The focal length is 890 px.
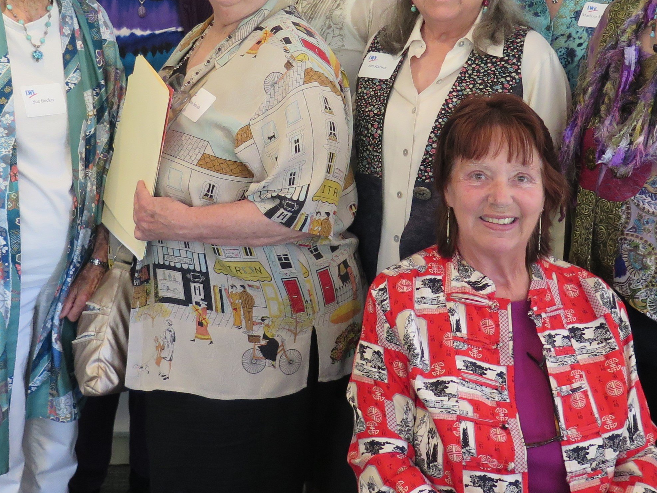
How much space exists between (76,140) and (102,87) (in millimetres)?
164

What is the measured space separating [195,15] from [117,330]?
1.07m

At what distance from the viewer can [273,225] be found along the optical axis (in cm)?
175

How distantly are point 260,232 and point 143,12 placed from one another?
43.0 inches

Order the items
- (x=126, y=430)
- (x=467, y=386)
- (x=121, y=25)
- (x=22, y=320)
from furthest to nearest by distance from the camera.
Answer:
(x=126, y=430), (x=121, y=25), (x=22, y=320), (x=467, y=386)

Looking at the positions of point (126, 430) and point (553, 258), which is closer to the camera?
point (553, 258)

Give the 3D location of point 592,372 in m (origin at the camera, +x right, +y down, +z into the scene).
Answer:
(0.48, 0.23, 1.69)

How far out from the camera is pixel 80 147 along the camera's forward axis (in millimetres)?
1950

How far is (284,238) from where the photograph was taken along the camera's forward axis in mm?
1791

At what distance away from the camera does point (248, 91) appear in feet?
5.75

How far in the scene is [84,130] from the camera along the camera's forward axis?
6.42 ft

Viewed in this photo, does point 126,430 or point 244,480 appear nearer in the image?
point 244,480

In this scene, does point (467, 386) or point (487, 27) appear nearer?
point (467, 386)

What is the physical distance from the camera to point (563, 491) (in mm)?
1690

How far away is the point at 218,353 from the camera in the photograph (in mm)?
1837

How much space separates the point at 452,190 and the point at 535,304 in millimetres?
265

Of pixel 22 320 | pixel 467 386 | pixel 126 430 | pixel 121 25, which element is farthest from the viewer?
pixel 126 430

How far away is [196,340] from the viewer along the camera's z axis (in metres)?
1.84

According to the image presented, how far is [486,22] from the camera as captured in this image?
200 cm

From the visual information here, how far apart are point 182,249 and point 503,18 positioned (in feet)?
2.88

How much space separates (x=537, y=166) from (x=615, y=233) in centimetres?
28

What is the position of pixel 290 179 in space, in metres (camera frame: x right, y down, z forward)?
(-0.07, -0.13, 1.73)

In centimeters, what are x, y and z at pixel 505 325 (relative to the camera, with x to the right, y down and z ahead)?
(32, 15, 169)
